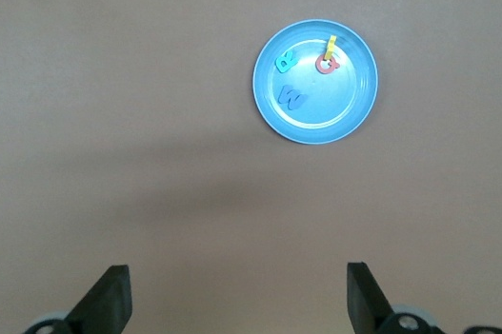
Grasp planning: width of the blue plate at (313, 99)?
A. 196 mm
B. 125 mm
A. 196 mm
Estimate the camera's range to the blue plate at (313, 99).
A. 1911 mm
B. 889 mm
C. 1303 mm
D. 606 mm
D. 606 mm
